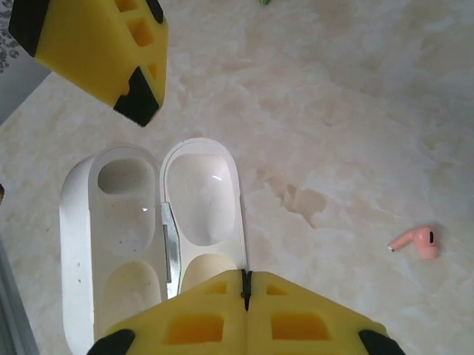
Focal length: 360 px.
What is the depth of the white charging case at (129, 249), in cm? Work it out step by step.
True size ≈ 4.7 cm
Endpoints: (61, 256), (244, 238)
Size in the image = √((244 - 61)² + (256 - 238)²) = 184 px
Depth = focal length × true size / size in the image = 360 × 4.7 / 184 = 9.2 cm
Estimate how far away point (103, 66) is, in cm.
13.0
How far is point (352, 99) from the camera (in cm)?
32.7
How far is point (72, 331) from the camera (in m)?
0.090
